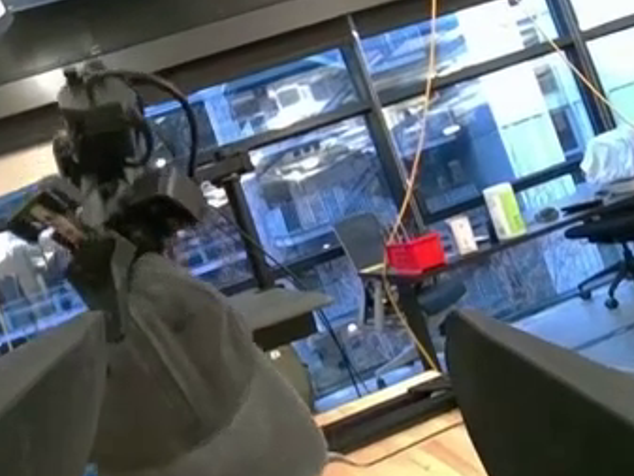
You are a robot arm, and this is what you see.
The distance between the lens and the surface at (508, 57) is 13.5 ft.
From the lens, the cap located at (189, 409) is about 1.4 ft away.
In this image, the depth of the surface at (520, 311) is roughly 12.8 ft.
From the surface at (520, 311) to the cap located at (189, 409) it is 12.2 ft.
